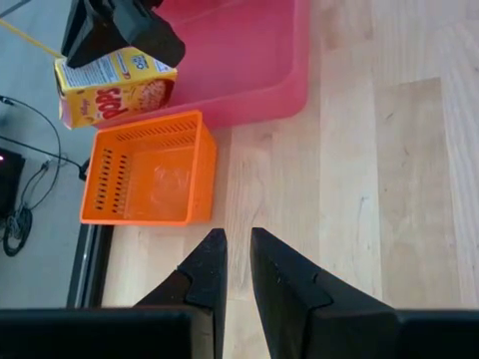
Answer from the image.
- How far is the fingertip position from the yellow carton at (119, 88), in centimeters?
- 26.9 centimeters
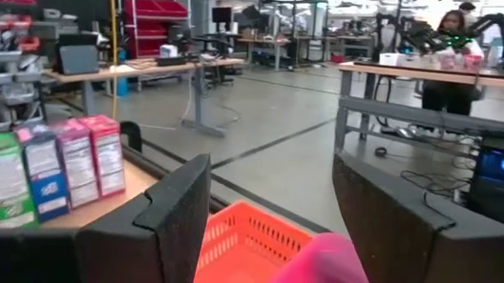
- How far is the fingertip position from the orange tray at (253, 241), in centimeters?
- 30.3 centimeters
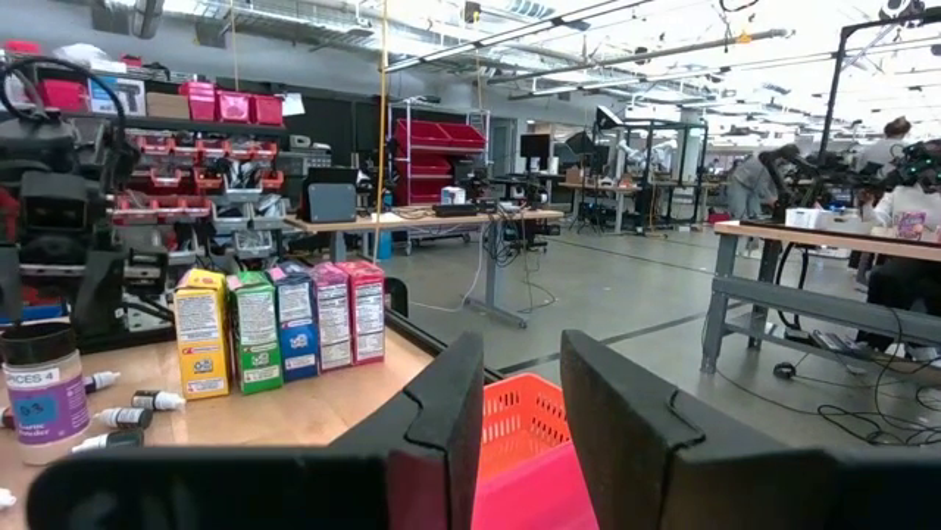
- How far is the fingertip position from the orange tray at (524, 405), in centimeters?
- 36.7 centimeters
